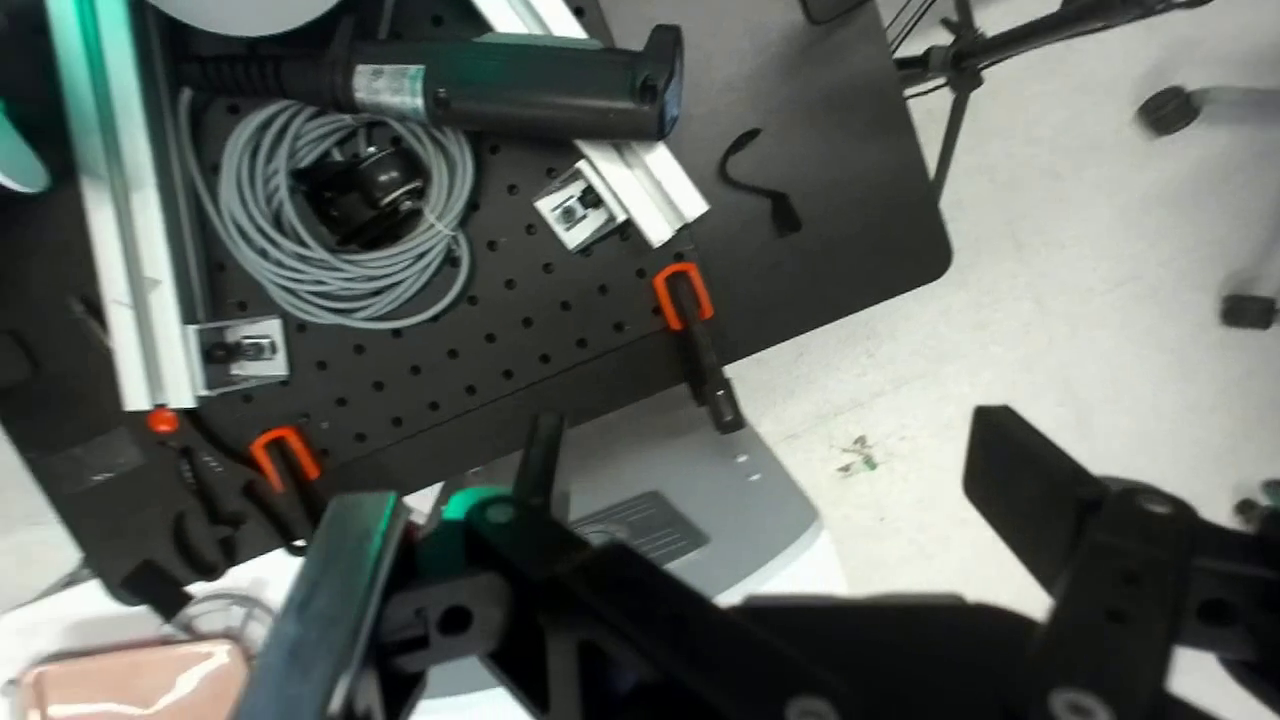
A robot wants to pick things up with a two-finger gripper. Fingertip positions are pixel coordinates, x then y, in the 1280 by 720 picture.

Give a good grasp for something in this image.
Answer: [[670, 354], [726, 333]]

